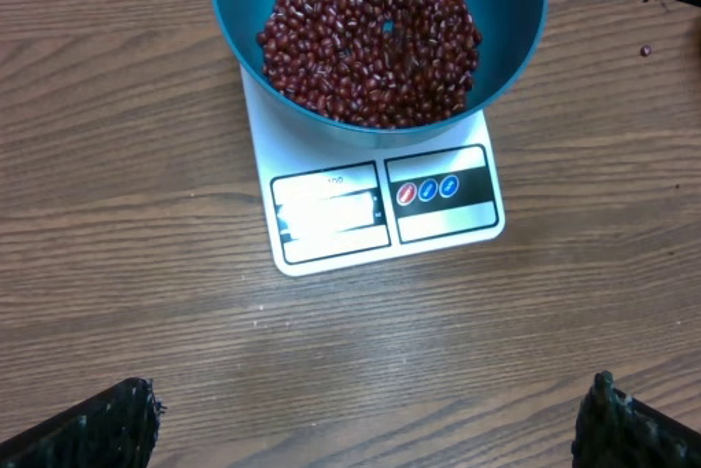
**To center the gripper on the light-blue bowl near (508, 19), go left or right?**
right

**Give the horizontal offset in the image from the fingertips to the white scale near (365, 206).**
left 0.5 centimeters

**How much more must the gripper move forward for its fingers to be level with the white scale near (365, 206)?**
19.8 centimeters

**How far must you still advance to be level with the light-blue bowl near (508, 19)?**
21.2 centimeters

**Is the light-blue bowl near (508, 19) higher or lower than the gripper's aim point in the wrist camera, and by what distance?**
up 7.8 centimeters

